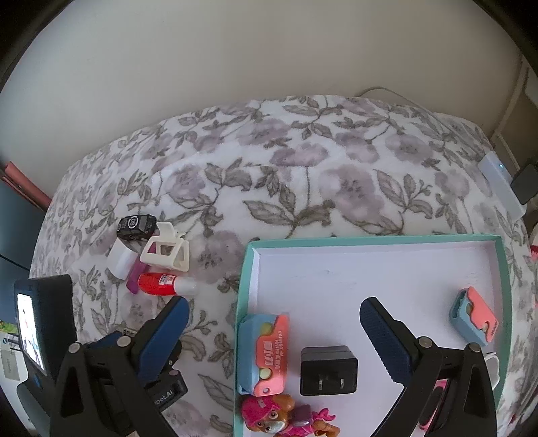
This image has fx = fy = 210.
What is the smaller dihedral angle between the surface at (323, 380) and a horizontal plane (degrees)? 1
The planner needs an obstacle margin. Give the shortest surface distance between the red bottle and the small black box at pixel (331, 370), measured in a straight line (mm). 116
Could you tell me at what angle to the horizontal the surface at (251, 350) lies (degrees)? 2
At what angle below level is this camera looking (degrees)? 61
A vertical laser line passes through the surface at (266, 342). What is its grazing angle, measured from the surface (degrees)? 67
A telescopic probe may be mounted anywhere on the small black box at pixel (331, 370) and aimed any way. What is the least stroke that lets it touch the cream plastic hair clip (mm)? 141
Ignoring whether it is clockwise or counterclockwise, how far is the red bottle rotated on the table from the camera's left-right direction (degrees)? 2
